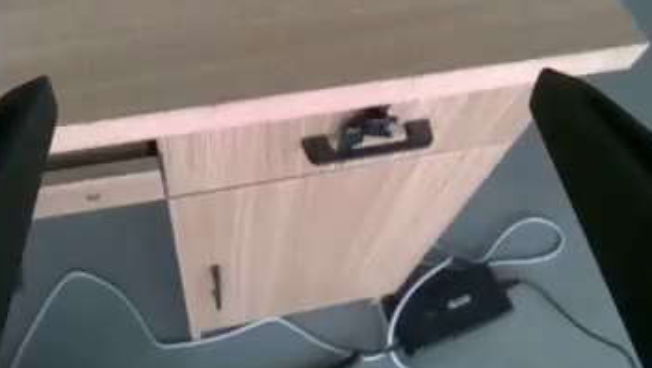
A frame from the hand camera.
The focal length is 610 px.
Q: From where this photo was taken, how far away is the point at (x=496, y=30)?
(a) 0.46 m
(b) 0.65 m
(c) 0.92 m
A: a
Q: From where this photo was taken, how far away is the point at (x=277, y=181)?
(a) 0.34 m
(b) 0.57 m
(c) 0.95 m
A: b
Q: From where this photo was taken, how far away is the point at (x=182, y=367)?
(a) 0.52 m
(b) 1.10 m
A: b
